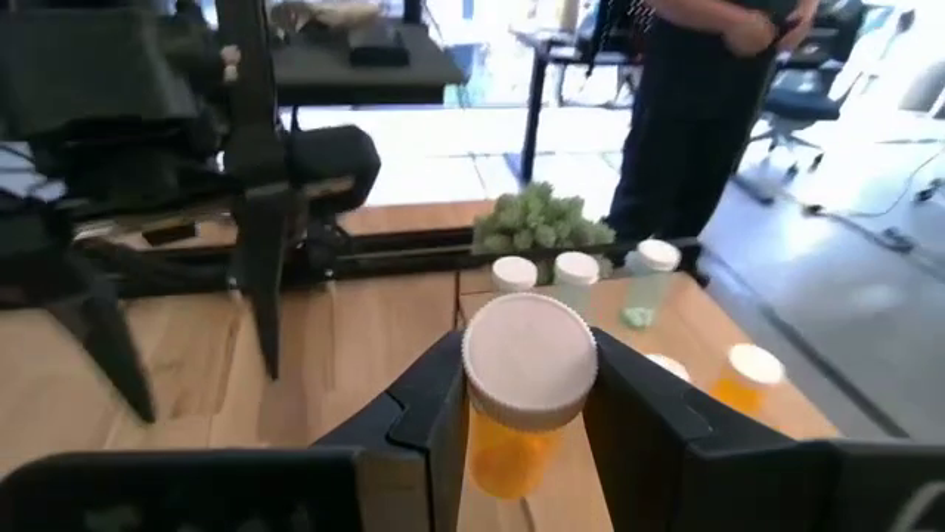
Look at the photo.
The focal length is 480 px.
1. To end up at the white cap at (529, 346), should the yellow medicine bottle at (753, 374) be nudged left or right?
left
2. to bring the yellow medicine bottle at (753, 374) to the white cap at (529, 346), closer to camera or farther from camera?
closer
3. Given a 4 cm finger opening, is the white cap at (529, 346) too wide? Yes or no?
no
